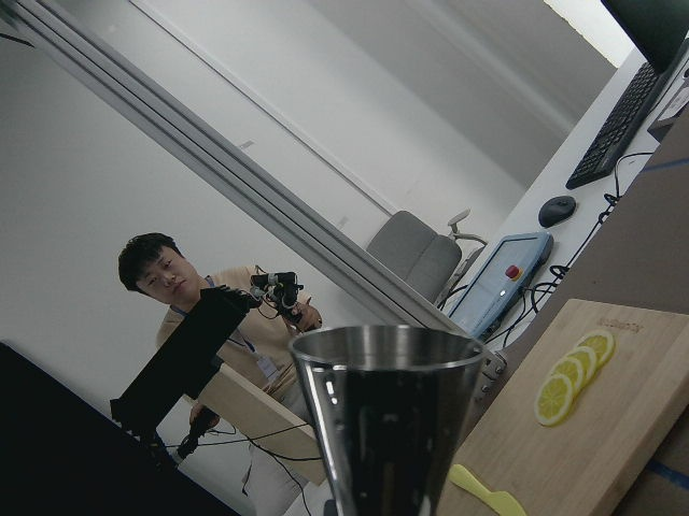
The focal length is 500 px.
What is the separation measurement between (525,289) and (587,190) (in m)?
0.298

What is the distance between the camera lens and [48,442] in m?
2.321

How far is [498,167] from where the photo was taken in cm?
281.9

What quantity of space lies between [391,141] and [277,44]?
784 millimetres

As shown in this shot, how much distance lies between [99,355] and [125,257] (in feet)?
3.350

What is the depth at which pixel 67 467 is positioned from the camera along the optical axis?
2.326m

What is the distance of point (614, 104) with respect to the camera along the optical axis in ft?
4.475

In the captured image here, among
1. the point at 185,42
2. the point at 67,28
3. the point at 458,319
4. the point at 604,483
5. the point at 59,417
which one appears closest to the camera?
the point at 604,483

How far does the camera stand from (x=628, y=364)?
0.497m

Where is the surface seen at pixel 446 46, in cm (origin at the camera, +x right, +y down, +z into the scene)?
(54.6, -115.9, 270.5)

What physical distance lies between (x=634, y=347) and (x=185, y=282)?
1483 millimetres

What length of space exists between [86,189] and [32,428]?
1.151m

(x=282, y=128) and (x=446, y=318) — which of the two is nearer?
(x=446, y=318)

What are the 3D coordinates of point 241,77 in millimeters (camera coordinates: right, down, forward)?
(-535, -948, 2590)

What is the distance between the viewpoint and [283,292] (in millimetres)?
1350

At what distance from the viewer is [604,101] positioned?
1449 mm

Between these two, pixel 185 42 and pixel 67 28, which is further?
pixel 185 42

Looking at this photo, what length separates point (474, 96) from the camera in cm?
279.7

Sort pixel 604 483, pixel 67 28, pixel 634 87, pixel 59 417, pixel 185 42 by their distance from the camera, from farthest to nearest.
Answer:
pixel 185 42, pixel 59 417, pixel 634 87, pixel 67 28, pixel 604 483

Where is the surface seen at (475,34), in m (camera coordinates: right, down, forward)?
(0.631, -1.097, 2.426)

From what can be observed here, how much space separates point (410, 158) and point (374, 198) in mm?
308

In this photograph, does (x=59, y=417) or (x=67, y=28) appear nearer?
(x=67, y=28)

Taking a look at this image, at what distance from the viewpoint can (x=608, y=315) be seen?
574 mm
